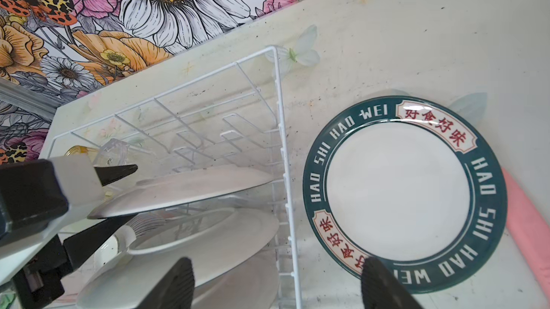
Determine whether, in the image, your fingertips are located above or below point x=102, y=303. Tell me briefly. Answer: The fingertips appear above point x=102, y=303 in the image.
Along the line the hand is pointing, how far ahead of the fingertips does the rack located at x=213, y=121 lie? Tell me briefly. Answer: Still 14.0 inches.
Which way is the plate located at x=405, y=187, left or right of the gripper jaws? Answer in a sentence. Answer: That's right.
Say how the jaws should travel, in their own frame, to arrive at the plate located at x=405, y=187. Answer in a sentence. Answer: Move 5.7 inches right, 3.7 inches down and 6.2 inches forward.
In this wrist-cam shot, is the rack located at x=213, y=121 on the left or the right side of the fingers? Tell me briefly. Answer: Left, that's it.
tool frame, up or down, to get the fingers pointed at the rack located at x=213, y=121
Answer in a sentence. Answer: In the gripper's frame, the vertical direction toward the rack located at x=213, y=121 is down.
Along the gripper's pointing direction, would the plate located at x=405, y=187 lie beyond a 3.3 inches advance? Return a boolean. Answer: true
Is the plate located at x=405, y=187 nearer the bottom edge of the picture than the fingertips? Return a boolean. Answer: False.
